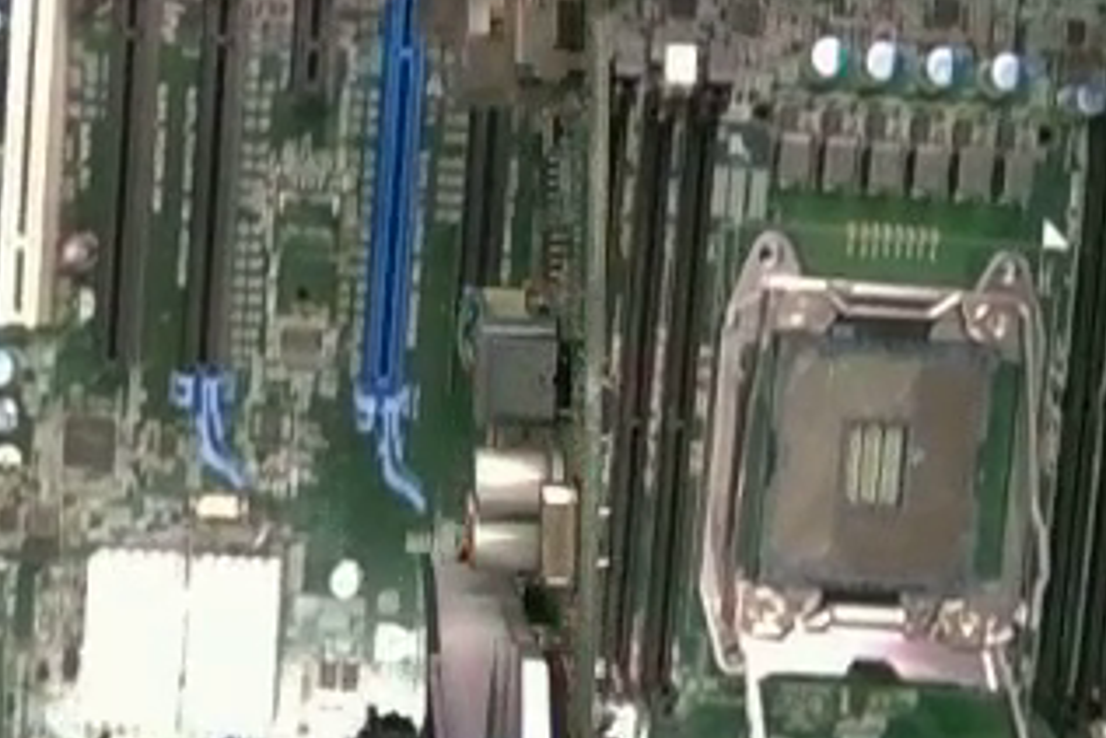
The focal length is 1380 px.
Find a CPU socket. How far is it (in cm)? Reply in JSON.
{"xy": [873, 477], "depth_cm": 32.1}
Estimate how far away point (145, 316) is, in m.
0.32
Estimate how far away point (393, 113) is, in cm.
31.0
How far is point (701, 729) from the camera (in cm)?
32.4
